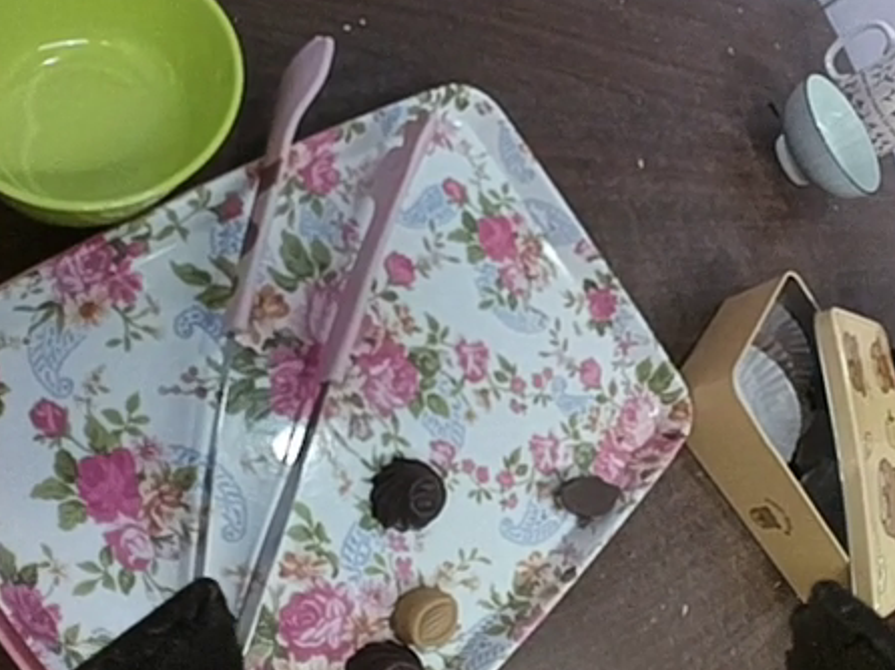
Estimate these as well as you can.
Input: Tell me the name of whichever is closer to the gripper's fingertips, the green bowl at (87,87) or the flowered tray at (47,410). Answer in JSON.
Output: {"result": "flowered tray"}
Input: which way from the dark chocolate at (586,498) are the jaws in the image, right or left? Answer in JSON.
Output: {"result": "left"}
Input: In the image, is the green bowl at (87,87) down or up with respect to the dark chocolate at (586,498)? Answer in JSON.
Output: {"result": "up"}
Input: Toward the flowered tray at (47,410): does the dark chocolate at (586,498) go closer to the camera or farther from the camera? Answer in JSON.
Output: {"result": "closer"}
